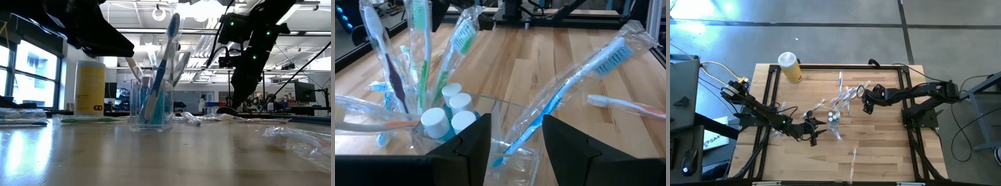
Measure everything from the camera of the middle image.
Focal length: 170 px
(1) What depth does the camera see the point at [556, 70] at? Round it. Tell me briefly.
Solution: The camera is 37 cm from the point at [556, 70].
(2) From the point at [577, 167], how far is the point at [497, 60]? Round it. Tell me briefly.
Solution: It comes to 36 cm.
(3) How far away does the point at [433, 39] sit from the point where this was shot? Round it. Tell me briefly.
Solution: Maybe 51 cm.
(4) Distance of the point at [488, 74] from the lens? Round it. Tell me briefly.
Solution: Close to 37 cm.
(5) Tell me the distance from the viewpoint to the point at [577, 167]. Round it. Tell me briefly.
Solution: Looks like 6 cm.
(6) Which one's further back, the point at [458, 127] or the point at [479, 151]? Tell me briefly.
Solution: The point at [458, 127], it's more distant.
(7) Camera distance of the point at [497, 60]? Round it. Tell me briefly.
Solution: 41 cm.
